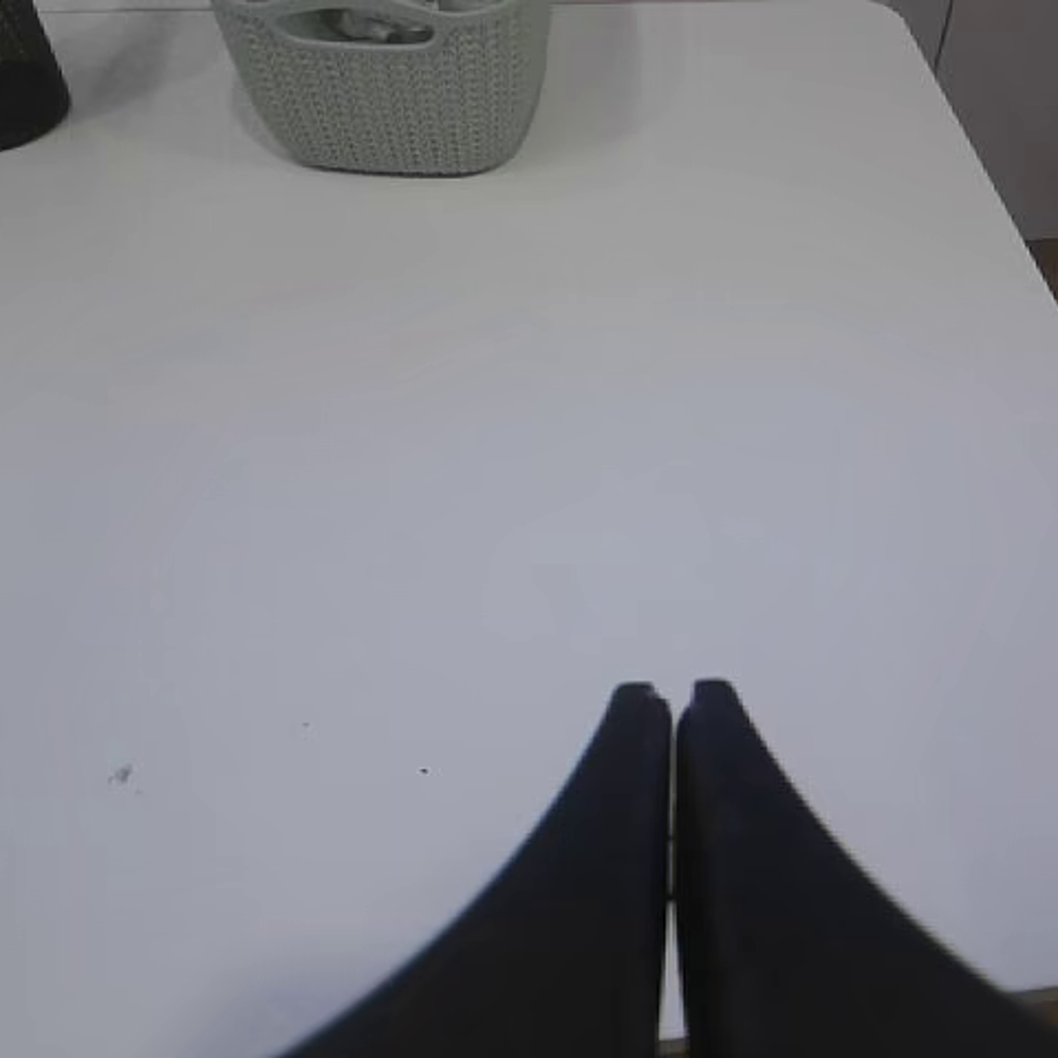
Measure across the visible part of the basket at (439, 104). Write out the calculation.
Real span ≈ 13.8 cm
Edge pixels: (247, 88), (538, 88)
Apparent span = 538 − 247 = 291 px
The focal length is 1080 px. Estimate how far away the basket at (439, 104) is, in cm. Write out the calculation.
Distance = focal length × real span / apparent span = 1080 × 13.8 / 291 = 51.2 cm
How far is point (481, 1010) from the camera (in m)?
0.063
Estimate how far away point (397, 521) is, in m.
0.410
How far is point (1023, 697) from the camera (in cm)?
37.3
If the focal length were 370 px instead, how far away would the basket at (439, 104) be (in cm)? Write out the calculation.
Distance = focal length × real span / apparent span = 370 × 13.8 / 291 = 17.5 cm
